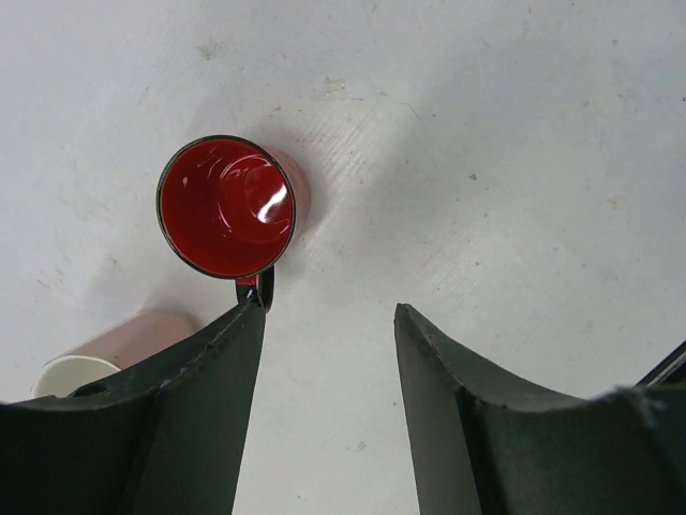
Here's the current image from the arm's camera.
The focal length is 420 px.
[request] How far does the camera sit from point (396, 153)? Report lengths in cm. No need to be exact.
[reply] 32cm
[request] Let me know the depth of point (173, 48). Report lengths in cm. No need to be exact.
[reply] 32cm
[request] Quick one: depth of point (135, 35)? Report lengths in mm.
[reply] 318mm
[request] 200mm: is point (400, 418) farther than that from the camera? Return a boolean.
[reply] true
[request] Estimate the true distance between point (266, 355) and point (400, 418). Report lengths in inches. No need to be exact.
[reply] 5in
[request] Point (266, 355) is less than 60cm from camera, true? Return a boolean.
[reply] true
